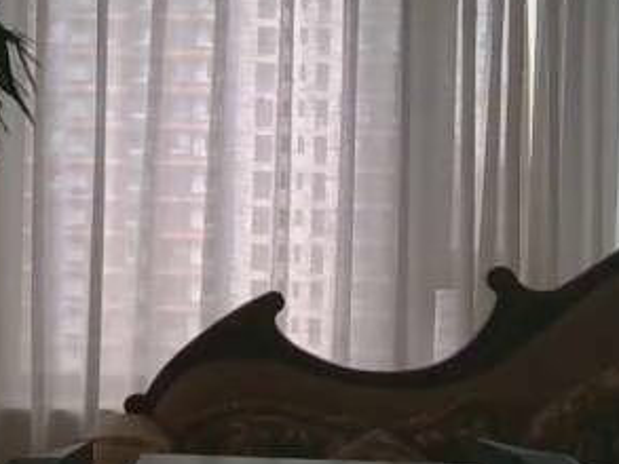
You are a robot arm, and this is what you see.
Input: Tell me the distance between the camera and point <108, 241>. Use metres. Tell me briefly.
Output: 2.52 m or so.
Input: i need the depth for point <89, 70>
Use metres. Tell me briefly.
Output: Estimated at 2.53 m.
Input: Which is further into the scene, point <113, 439> or point <482, 81>? Answer in a sentence.
Output: The farther one is point <482, 81>.
Input: Say the depth of point <91, 241>. Use metres. Tell me briefly.
Output: Close to 2.51 m.
